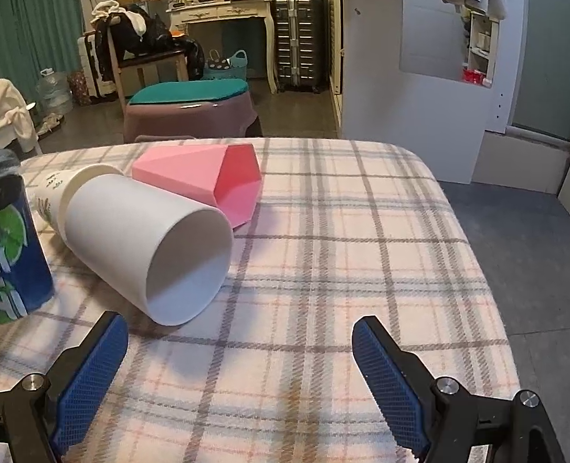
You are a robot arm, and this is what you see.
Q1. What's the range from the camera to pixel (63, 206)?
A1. approx. 18.4cm

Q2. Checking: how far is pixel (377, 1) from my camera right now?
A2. approx. 84.0cm

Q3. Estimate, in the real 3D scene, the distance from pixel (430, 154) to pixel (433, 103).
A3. approx. 21.7cm

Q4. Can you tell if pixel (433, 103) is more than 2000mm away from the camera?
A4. no

